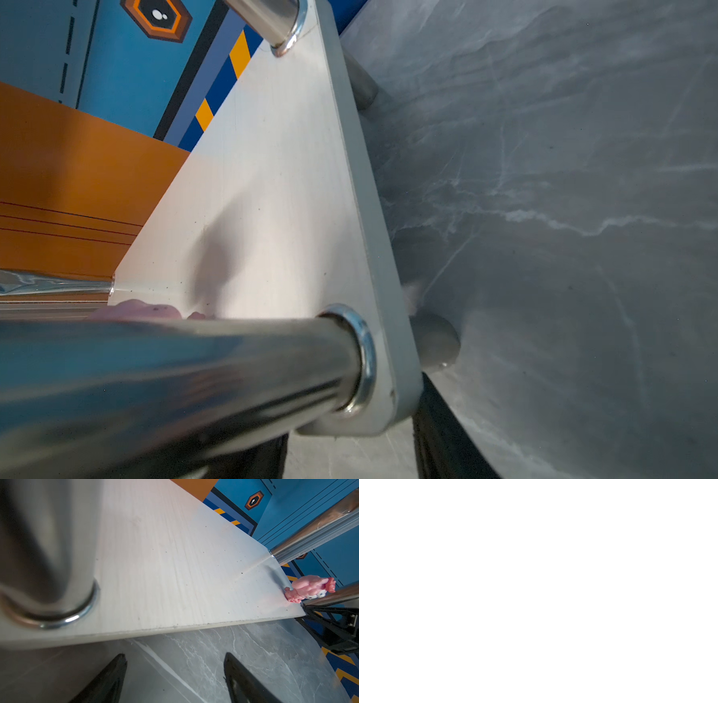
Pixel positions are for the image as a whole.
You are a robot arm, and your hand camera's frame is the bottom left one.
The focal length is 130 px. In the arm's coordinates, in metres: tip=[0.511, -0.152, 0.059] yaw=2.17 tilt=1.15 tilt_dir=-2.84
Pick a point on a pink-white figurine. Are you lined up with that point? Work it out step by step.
Pink-white figurine: pixel (308, 587)
Where the gripper would land if lowered vertically: (150, 666)
Gap right in the picture ≈ 0.295 m
Gap up in the picture ≈ 0.134 m
Picture right, in the arm's axes = (cos(yaw), sin(yaw)) = (cos(2.17), sin(2.17)) = (-0.564, 0.826)
Picture up, in the arm's axes = (-sin(yaw), cos(yaw)) = (-0.826, -0.564)
Move = gap right · picture right + gap up · picture up = 0.295 · (-0.564, 0.826) + 0.134 · (-0.826, -0.564) = (-0.277, 0.168) m
Goal = tip + move = (0.511, -0.152) + (-0.277, 0.168) = (0.234, 0.016) m
Distance to move = √((-0.277)² + 0.168²) = 0.324 m
Lined up (within 0.02 m)? 0.324 ≥ 0.02, so no
